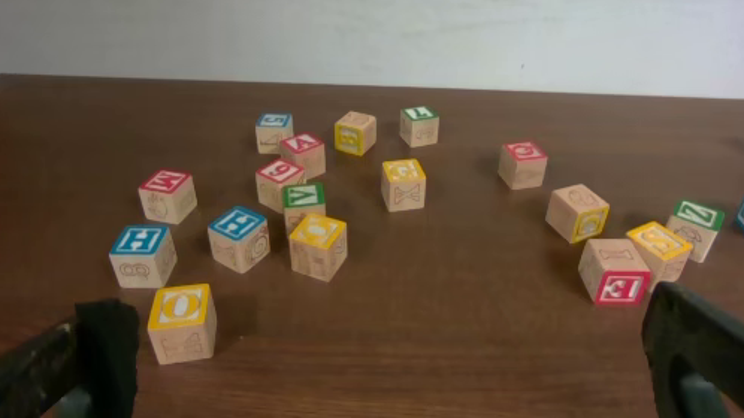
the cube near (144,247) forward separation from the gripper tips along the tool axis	18.3 cm.
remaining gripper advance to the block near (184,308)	13.4 cm.
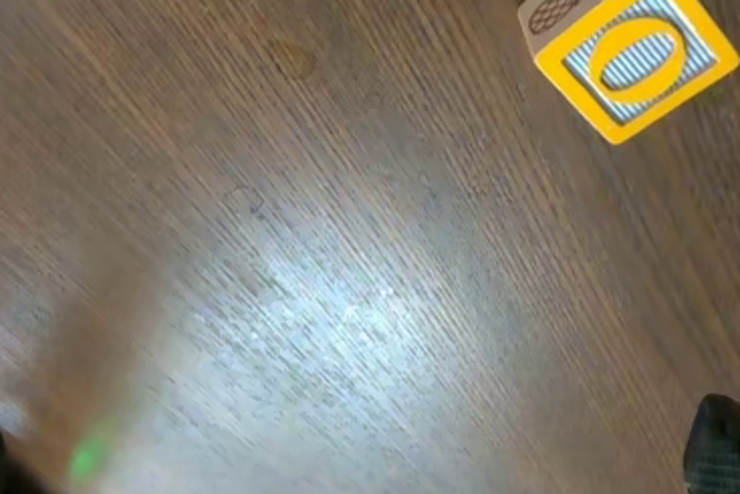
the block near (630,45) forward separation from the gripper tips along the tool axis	6.4 cm.
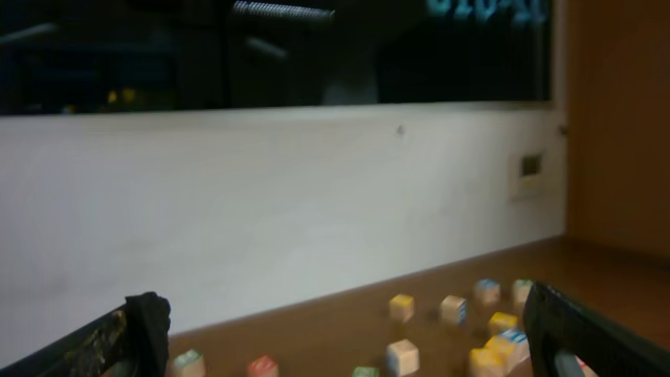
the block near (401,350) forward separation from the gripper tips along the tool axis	24.7 cm.
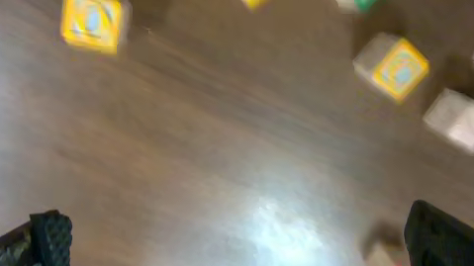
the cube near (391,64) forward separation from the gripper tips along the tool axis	13.5 cm.
